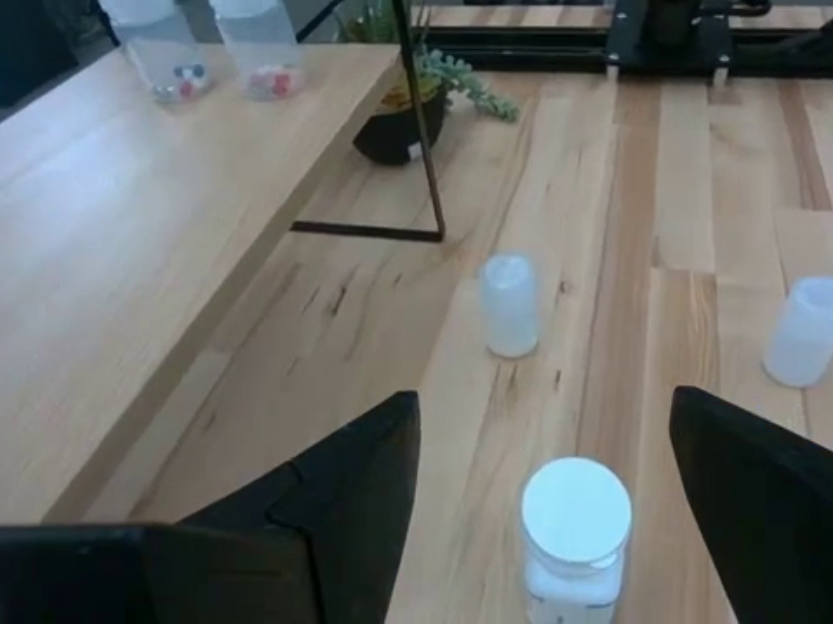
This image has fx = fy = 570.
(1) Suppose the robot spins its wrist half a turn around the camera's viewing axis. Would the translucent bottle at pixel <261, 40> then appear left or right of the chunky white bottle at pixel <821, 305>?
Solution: Right.
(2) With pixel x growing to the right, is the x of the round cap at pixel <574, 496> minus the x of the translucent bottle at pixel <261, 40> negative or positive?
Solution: Positive.
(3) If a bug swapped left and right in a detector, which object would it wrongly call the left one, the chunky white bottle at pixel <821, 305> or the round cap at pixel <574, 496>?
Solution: The chunky white bottle.
